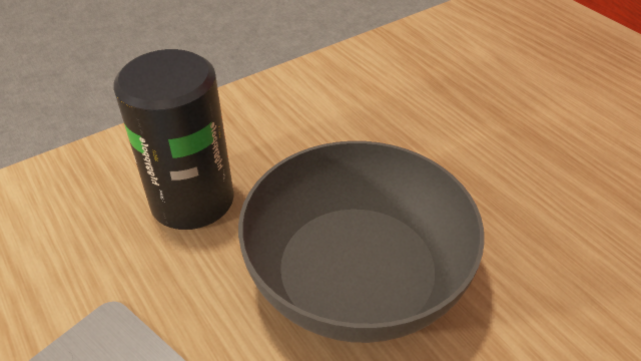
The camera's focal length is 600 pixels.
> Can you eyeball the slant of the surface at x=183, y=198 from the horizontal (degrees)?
90
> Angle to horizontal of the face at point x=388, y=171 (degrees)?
69
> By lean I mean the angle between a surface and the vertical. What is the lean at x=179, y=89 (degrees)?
90
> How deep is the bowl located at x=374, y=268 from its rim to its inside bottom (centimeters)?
5
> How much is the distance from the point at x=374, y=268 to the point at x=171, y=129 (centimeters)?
17
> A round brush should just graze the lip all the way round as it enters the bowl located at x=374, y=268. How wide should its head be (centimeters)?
15
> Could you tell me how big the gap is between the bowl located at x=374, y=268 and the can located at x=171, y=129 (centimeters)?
3
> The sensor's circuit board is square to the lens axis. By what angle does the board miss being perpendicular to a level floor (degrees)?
45
